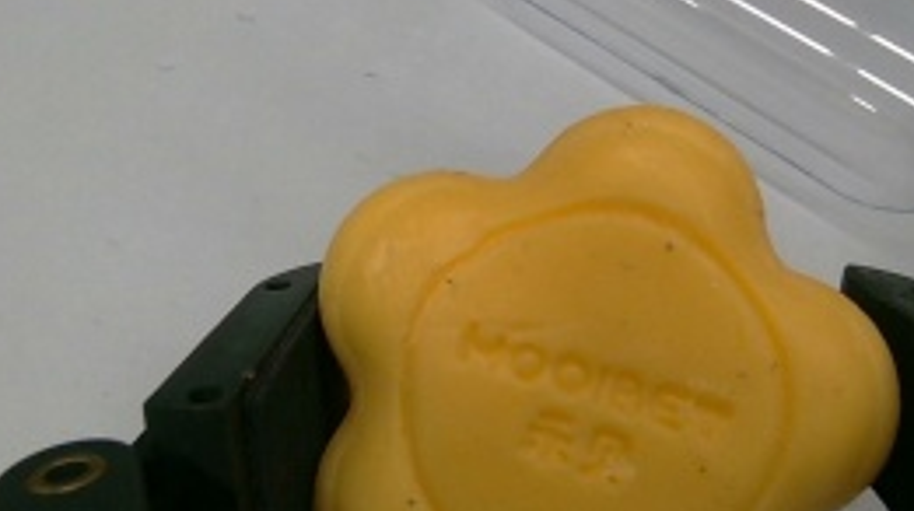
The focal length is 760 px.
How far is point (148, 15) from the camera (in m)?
0.182
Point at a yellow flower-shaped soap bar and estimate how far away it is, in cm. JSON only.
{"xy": [625, 390], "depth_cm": 6.9}
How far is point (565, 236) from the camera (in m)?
0.070
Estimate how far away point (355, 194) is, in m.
0.160
